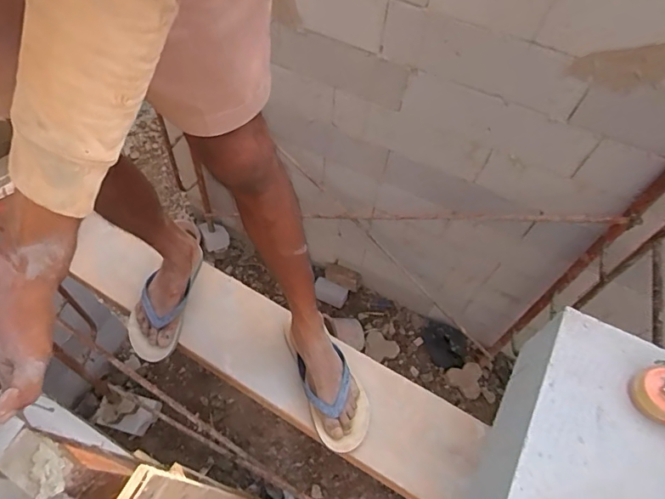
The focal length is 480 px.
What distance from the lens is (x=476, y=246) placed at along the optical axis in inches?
86.45

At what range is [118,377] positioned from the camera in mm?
2374

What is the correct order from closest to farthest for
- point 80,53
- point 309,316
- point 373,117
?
point 80,53, point 309,316, point 373,117

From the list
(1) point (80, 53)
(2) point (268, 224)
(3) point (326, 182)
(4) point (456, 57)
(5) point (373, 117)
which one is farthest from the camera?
(3) point (326, 182)

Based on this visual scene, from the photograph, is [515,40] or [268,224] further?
[515,40]

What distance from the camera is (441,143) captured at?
1730 mm

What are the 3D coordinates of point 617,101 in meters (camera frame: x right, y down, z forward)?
(0.726, -0.379, 1.322)

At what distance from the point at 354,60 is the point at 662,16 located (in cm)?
81.9

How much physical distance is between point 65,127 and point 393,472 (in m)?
0.76

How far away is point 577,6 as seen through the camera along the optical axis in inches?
49.10

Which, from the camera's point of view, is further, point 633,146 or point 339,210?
point 339,210

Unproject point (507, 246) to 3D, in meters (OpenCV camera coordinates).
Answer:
(0.735, -0.010, 2.125)

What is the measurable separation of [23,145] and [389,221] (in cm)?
192.8

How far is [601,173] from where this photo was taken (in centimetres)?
146.6

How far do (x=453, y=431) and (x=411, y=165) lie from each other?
118.9cm

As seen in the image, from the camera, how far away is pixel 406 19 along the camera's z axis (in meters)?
1.45

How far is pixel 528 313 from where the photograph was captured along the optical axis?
2096mm

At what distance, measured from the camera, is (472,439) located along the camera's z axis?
0.86 metres

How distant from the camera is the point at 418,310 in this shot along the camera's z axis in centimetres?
256.9

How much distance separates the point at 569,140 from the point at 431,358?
4.805 ft

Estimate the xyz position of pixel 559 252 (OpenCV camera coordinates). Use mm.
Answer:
(834, 14, 1880)

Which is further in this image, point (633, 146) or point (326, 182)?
point (326, 182)

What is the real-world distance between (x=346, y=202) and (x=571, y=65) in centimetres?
104.2
